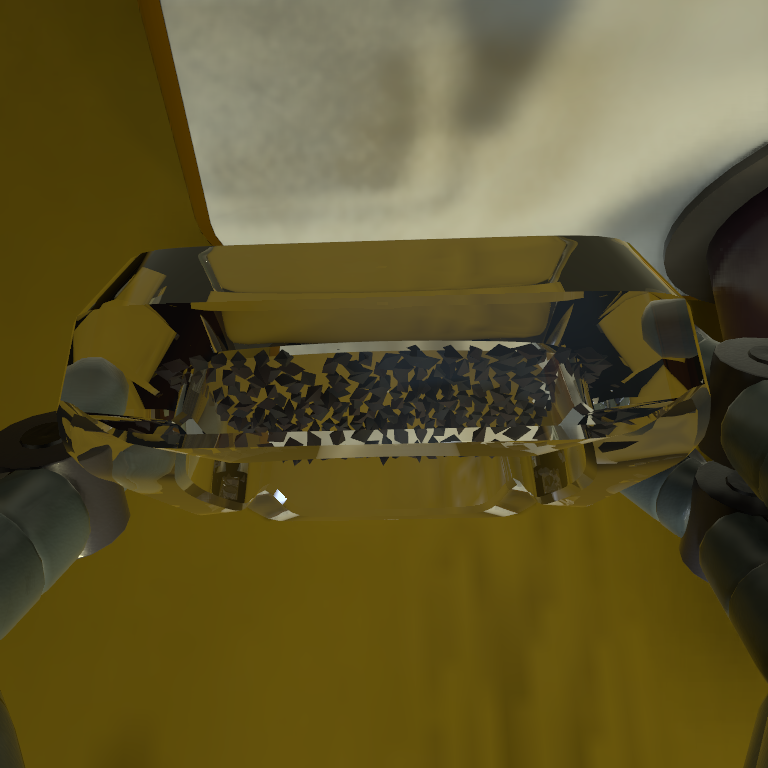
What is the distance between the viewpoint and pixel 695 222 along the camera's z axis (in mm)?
206

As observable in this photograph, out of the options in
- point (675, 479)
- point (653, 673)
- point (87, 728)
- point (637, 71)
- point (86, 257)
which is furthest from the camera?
point (86, 257)

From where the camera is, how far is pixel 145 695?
0.684ft

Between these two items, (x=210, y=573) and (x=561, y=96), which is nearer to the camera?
(x=561, y=96)

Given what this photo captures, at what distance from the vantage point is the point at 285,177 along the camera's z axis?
7.39 inches

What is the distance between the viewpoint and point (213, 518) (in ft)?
0.749

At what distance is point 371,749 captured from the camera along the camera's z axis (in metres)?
0.212

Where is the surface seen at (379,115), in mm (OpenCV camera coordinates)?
(-1, -67, 164)

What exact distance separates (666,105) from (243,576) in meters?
0.190

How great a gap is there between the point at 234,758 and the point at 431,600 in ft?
0.262

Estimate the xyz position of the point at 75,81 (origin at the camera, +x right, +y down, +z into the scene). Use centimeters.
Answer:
(-13.1, -12.8, 27.7)

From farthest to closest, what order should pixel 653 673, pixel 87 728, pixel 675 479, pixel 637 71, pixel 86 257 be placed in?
pixel 86 257 → pixel 653 673 → pixel 87 728 → pixel 637 71 → pixel 675 479

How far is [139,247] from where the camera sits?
0.257 meters

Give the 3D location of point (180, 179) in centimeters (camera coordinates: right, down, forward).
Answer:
(-8.4, -8.4, 26.9)

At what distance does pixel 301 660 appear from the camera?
0.714 feet

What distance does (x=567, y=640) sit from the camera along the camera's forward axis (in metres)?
0.231

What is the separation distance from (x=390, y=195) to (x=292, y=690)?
16.1cm

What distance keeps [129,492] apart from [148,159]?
137 millimetres

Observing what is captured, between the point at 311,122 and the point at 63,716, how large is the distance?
19.2cm

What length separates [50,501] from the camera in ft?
0.309

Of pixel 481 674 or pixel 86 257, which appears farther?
pixel 86 257

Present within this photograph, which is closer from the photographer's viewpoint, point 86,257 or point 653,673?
point 653,673
